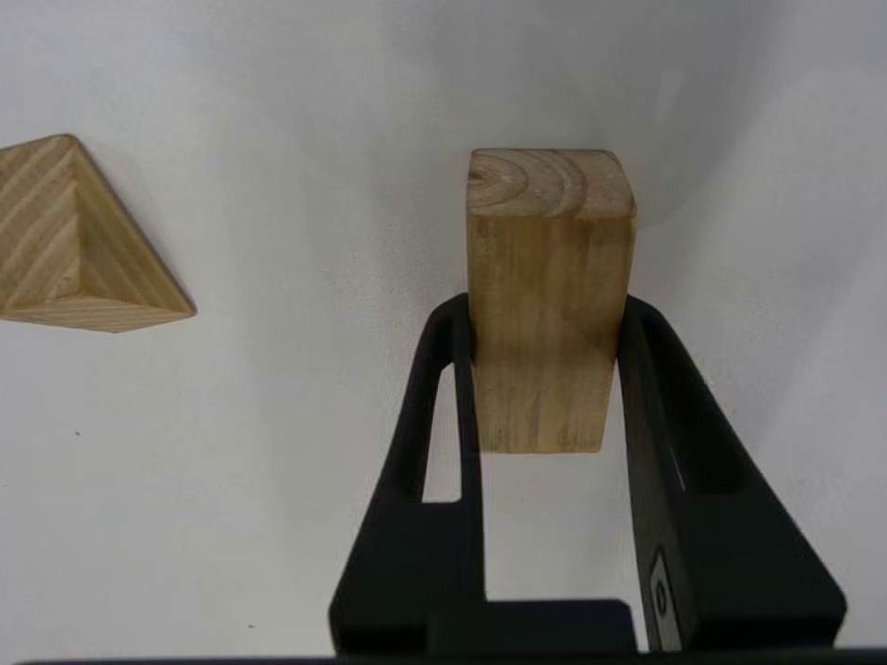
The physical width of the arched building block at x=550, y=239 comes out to 3cm.
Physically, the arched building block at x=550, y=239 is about 6cm in length.
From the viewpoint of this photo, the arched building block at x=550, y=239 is 10cm away.
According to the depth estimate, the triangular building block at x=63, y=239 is 12cm from the camera.
